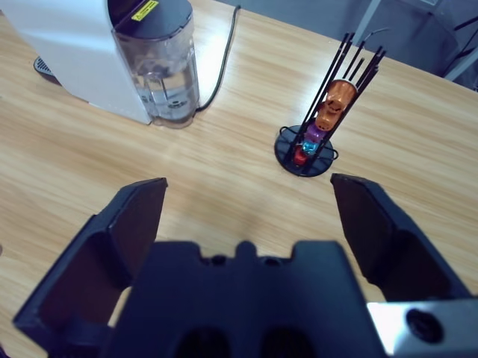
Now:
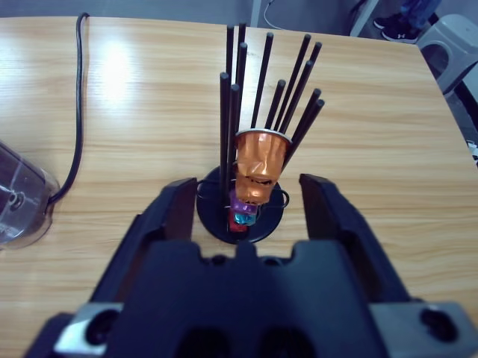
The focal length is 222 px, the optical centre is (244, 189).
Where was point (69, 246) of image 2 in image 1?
[198, 137]
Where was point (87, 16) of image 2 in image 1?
[239, 8]
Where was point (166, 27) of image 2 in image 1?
[290, 29]
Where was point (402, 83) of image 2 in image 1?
[459, 118]
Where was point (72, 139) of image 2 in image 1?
[215, 80]
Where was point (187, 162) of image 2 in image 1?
[277, 117]
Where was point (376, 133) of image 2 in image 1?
[422, 144]
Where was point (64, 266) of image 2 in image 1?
[193, 146]
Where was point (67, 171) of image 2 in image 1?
[207, 98]
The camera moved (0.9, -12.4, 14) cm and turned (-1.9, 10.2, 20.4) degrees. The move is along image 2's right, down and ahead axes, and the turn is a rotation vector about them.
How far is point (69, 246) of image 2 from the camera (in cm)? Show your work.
In image 1: (198, 137)
Lens distortion: small
With the camera's turn undone = (198, 137) rotated by (1.9, -10.2, -20.4) degrees = (137, 154)
Shift in y = 154 - 246 = -92 px
Pixels from centre = 154 - 189 = -35 px
Depth = (focal length · move down - pixels from centre · move ahead) / shift = (222 · (-12.4) - (-35) · 14) / (-92) = (-2752.8 - (-490)) / (-92) = -2262.8 / (-92) = 24.6 cm
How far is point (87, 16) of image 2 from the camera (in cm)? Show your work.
In image 1: (239, 8)
Lens distortion: too large to triangulate
Estimated depth ≈ 38.5 cm
